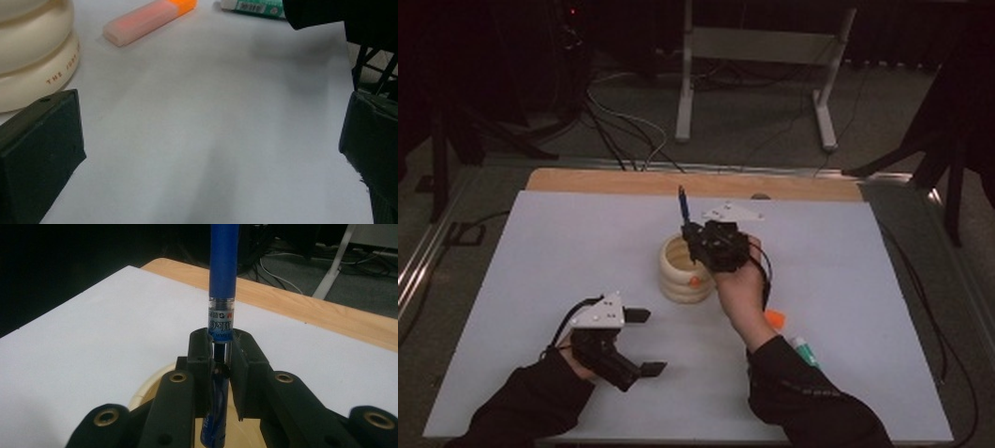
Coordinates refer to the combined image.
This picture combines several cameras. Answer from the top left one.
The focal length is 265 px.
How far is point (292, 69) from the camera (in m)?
0.260
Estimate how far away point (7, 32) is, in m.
0.136
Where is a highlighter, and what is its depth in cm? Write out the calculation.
Pixel: (150, 16)
Endpoints: (145, 5), (156, 28)
Size in pixels = sqrt((156 - 145)^2 + (28 - 5)^2) = 25 px
Real size: about 2.6 cm
Distance = focal length * real size / size in pixels = 265 * 2.6 / 25 = 27.6 cm
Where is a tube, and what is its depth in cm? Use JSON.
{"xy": [253, 1], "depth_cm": 30.4}
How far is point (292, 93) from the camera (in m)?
0.237
